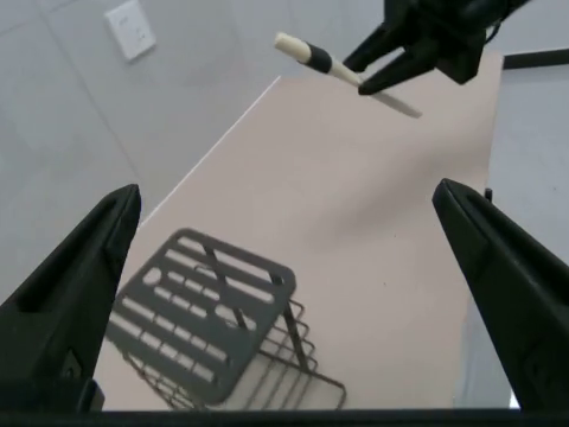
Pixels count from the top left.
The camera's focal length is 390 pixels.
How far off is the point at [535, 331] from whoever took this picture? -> 0.085 meters
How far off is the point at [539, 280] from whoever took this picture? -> 0.089 meters
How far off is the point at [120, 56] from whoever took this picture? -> 0.763 meters
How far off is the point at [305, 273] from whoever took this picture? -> 0.597 meters
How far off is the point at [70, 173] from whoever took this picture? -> 0.657 meters
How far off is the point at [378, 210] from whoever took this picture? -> 0.671 meters
